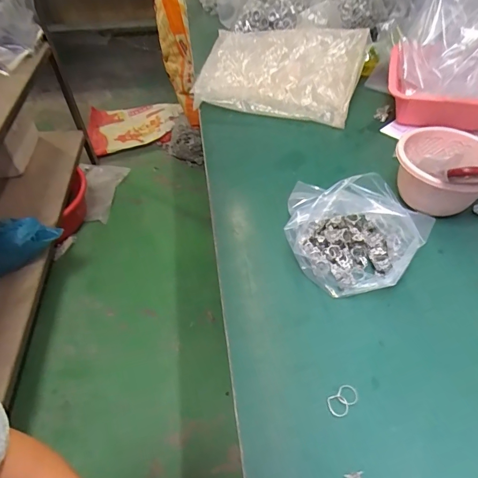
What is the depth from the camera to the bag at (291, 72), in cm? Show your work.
Opposite edges: (208, 56), (359, 78)
Physical size across the line of sight ≈ 33.0 cm
Apparent size = sqrt((359 - 208)^2 + (78 - 56)^2) = 153 px
Focal length ≈ 380 px
Depth = focal length * physical size / apparent size = 380 * 33.0 / 153 = 82.0 cm
